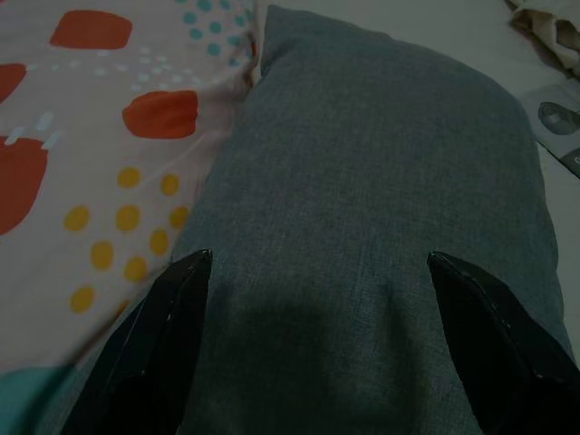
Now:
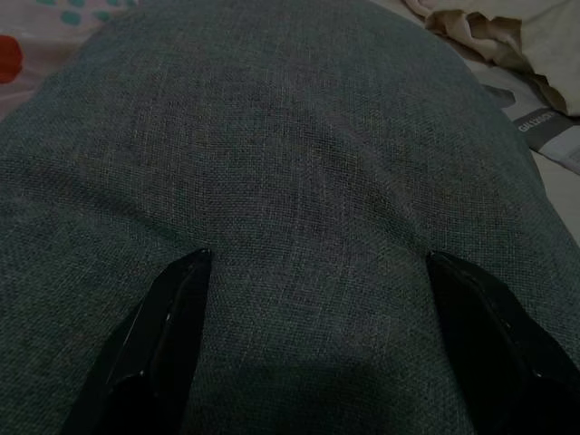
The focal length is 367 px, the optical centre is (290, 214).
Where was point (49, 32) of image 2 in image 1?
[207, 72]
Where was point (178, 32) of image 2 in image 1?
[330, 133]
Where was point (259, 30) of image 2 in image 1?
[385, 132]
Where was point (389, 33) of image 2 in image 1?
[476, 128]
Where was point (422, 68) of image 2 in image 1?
[496, 167]
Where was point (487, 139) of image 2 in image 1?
[529, 236]
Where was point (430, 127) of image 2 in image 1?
[492, 228]
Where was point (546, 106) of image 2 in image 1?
out of view
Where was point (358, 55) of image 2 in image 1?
[451, 157]
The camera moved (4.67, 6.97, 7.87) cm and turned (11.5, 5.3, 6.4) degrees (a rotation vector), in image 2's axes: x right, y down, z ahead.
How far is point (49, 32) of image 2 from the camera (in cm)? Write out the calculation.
Same point in image 1: (207, 72)
Lens distortion: small
Corrected for the turn = (207, 72) rotated by (-11.5, -5.3, -6.4) degrees = (165, 160)
Disparity in y = 160 - 32 = 128 px
Pixels from centre = 160 - 214 = -54 px
Depth = (focal length * move down - pixels from centre * move ahead) / disparity = (367 * 6.97 - (-54) * 7.87) / 128 = (2557.99 - (-424.98)) / 128 = 2982.97 / 128 = 23.3 cm
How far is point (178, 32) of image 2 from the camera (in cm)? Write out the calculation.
Same point in image 1: (330, 133)
Lens distortion: small
Corrected for the turn = (330, 133) rotated by (-11.5, -5.3, -6.4) degrees = (290, 206)
Disparity in y = 206 - 32 = 174 px
Pixels from centre = 206 - 214 = -8 px
Depth = (focal length * move down - pixels from centre * move ahead) / disparity = (367 * 6.97 - (-8) * 7.87) / 174 = (2557.99 - (-62.96)) / 174 = 2620.95 / 174 = 15.1 cm
